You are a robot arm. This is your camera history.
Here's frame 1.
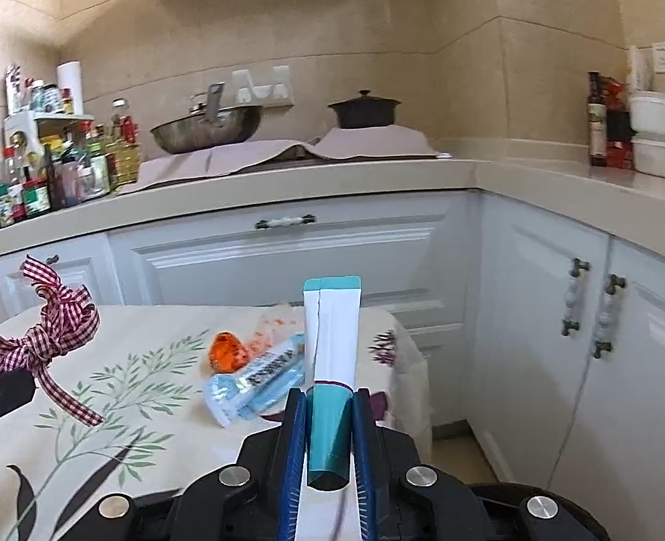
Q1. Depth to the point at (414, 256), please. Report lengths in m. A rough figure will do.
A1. 0.82 meters

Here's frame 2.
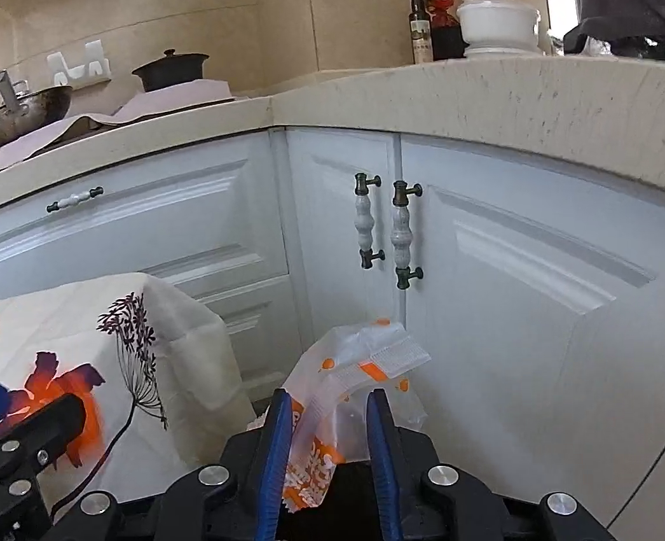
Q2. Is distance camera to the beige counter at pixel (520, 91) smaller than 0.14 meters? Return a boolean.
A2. false

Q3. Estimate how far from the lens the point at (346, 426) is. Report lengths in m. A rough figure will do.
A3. 0.11 meters

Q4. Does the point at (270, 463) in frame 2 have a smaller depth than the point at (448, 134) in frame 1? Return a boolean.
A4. true

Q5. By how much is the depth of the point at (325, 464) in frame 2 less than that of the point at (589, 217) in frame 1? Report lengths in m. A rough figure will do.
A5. 0.32 meters

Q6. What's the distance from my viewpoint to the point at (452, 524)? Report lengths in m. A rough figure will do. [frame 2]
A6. 0.06 meters

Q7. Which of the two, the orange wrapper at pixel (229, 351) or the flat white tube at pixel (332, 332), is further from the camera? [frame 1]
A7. the orange wrapper

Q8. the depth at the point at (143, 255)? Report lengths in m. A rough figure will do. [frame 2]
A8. 0.70 meters

